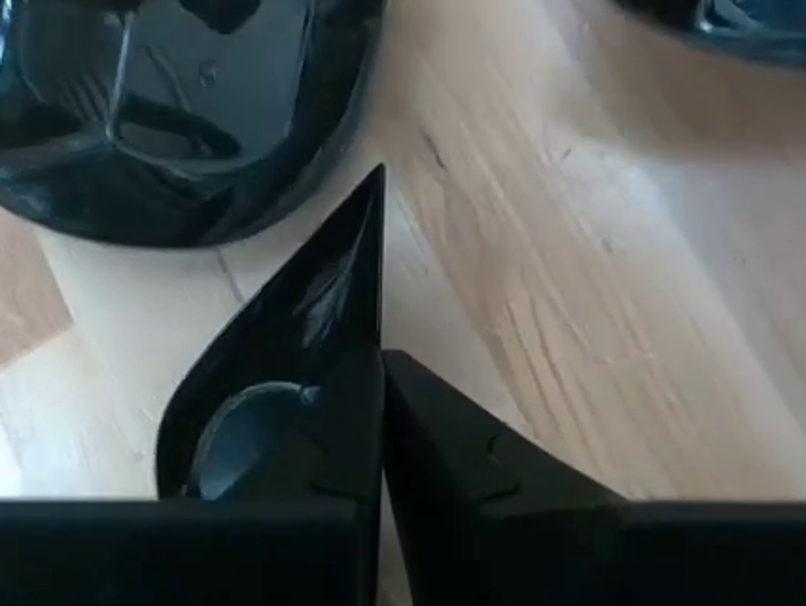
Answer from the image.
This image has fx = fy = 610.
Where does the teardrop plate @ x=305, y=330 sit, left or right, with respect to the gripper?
left
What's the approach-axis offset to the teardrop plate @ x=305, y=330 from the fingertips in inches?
about 0.6 in
